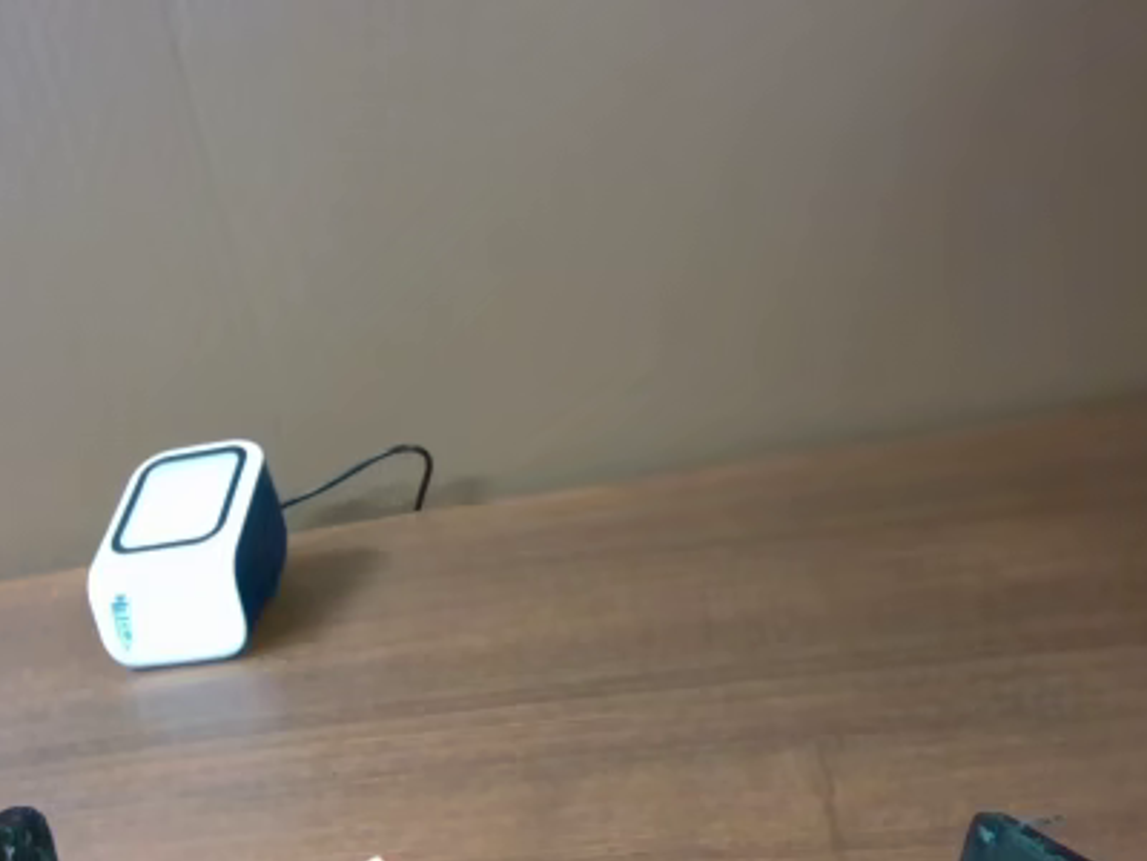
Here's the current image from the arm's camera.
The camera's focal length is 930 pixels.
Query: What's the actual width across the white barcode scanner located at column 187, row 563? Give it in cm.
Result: About 10.7 centimetres
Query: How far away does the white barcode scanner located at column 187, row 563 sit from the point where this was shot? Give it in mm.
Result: About 503 millimetres
